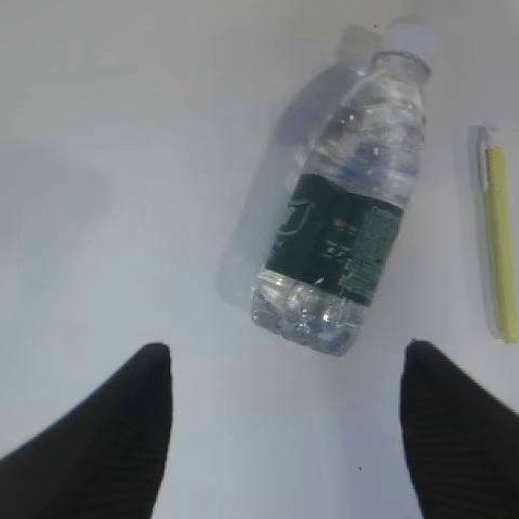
How wide does the bottle measure, in centimeters? Return JSON.

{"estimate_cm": 5.7}

Identify the one closer to the camera: the pen at (x=491, y=154) or the bottle. Return JSON.

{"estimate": "bottle"}

